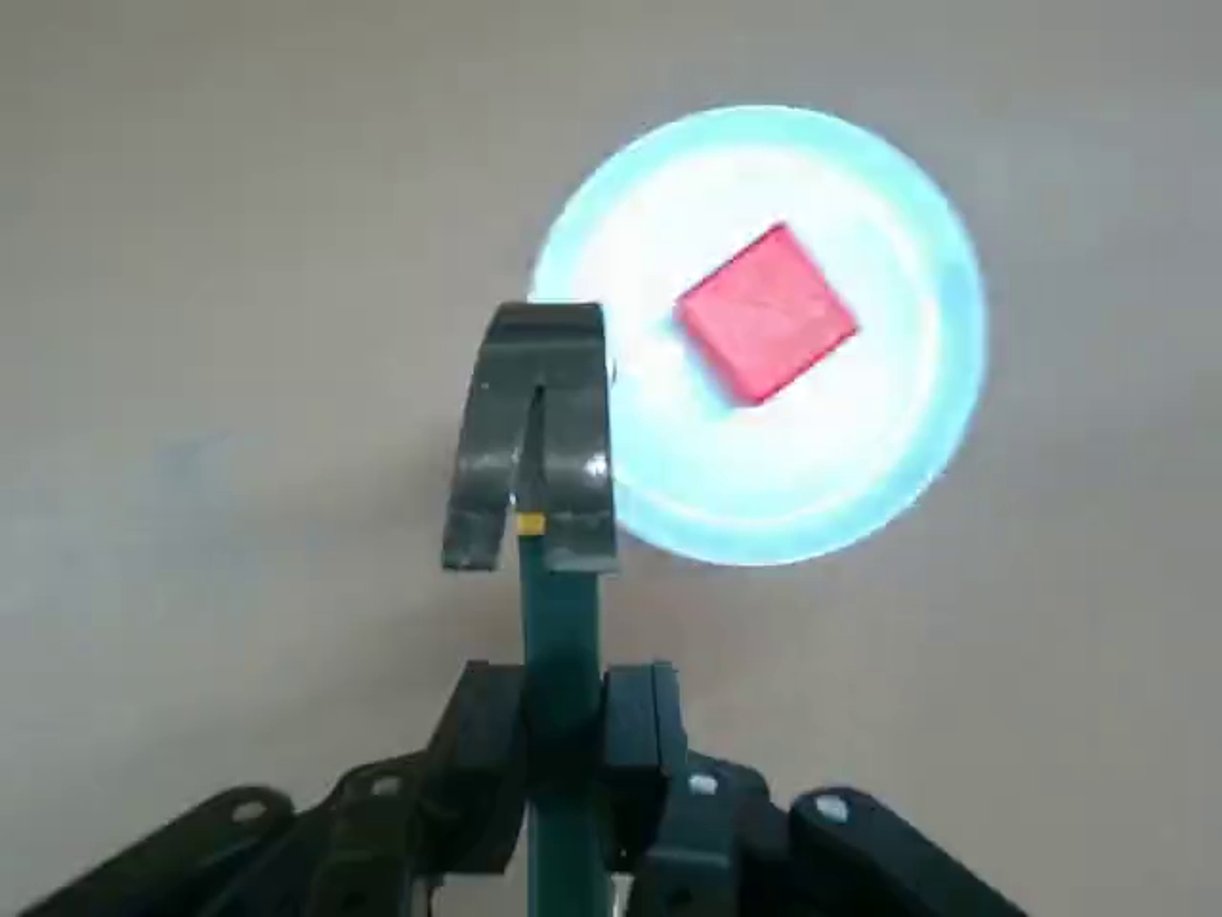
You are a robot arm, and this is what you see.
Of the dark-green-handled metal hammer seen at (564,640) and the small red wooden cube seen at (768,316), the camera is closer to the dark-green-handled metal hammer.
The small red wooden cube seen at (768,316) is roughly 5.1 centimetres across.
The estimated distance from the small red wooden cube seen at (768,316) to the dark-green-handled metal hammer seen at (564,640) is 18.1 centimetres.
